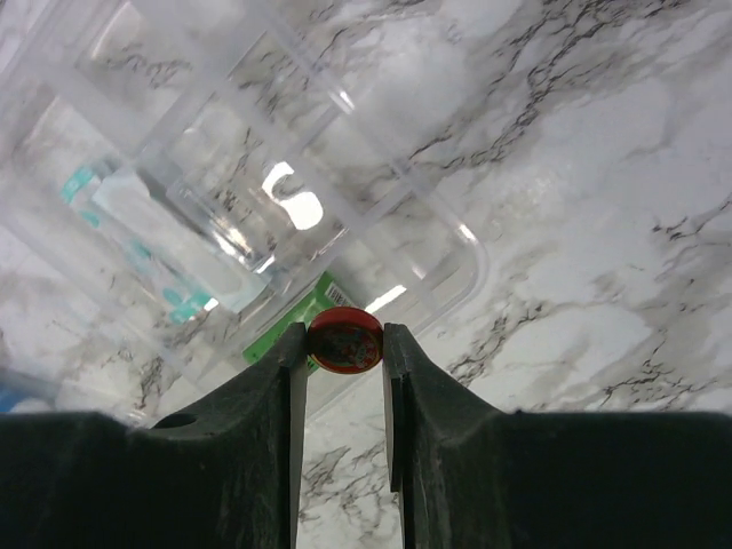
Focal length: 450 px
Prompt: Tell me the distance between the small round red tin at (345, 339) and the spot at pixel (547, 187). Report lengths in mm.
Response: 128

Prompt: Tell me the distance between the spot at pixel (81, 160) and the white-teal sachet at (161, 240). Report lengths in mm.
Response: 58

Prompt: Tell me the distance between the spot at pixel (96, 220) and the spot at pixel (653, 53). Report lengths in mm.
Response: 265

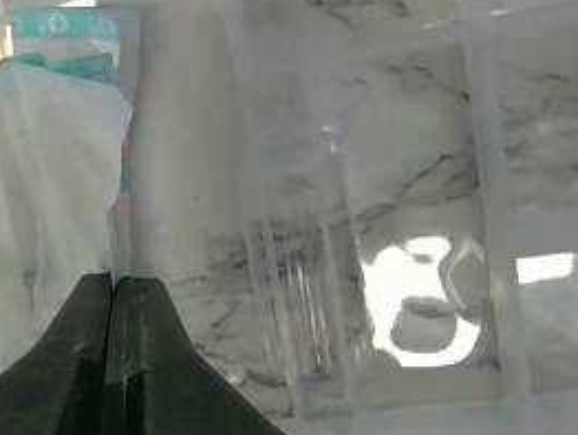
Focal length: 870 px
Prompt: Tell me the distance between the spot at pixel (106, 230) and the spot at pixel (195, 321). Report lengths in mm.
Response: 48

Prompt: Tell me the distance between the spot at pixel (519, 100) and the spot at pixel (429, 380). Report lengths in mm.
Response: 70

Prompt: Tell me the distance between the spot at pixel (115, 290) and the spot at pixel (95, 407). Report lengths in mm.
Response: 42

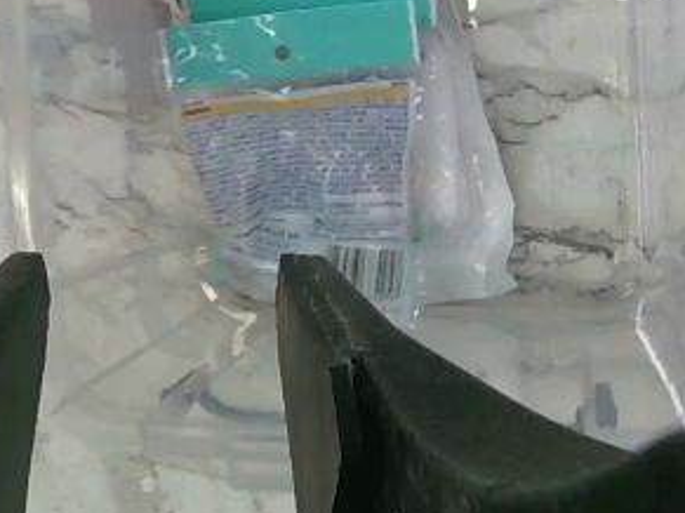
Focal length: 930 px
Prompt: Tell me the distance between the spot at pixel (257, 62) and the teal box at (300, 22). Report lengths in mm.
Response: 18

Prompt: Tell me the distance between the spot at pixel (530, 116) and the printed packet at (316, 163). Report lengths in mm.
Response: 78

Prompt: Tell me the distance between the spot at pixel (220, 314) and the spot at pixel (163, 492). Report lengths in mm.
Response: 75

